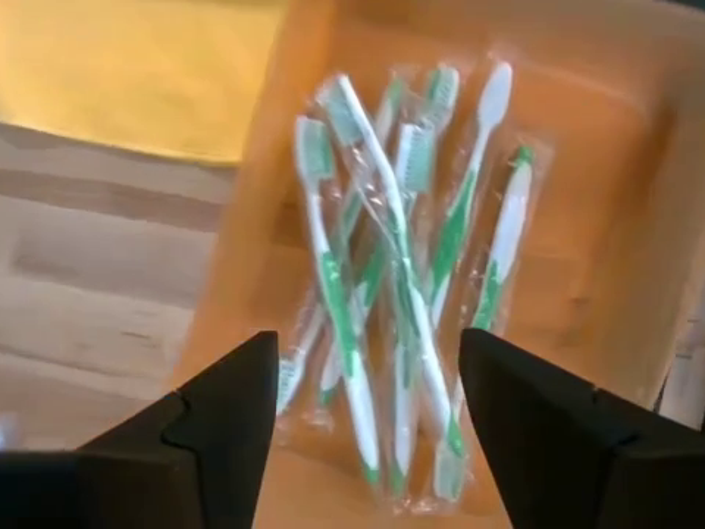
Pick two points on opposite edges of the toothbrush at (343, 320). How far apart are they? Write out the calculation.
Real span ≈ 18.7 cm
Edge pixels: (307, 118), (373, 485)
Span in pixels = √((373 − 307)² + (485 − 118)²) = 373 px
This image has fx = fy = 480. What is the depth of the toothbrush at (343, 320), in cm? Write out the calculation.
Depth = focal length × real span ÷ span in pixels = 480 × 18.7 ÷ 373 = 24.1 cm
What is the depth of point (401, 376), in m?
0.237
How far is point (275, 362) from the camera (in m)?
0.097
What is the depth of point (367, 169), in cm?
22.3
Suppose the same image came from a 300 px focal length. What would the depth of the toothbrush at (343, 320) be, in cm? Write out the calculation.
Depth = focal length × real span ÷ span in pixels = 300 × 18.7 ÷ 373 = 15.0 cm
